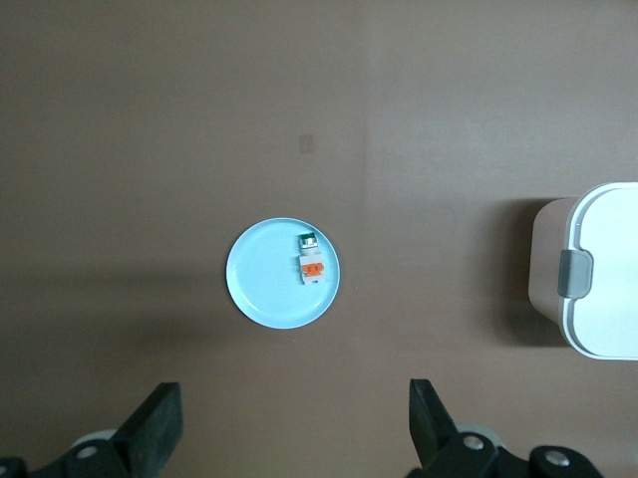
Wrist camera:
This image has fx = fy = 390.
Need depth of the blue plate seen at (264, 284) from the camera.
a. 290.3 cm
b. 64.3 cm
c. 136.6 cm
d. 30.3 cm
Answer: b.
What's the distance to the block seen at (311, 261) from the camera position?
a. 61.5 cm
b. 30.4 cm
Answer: a.
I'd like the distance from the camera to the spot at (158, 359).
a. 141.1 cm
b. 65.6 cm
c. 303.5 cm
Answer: b.
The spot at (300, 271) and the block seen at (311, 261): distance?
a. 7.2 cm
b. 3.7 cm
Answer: b.
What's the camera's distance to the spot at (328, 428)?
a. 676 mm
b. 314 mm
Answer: a.
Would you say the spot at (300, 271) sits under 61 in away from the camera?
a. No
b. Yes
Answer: b.
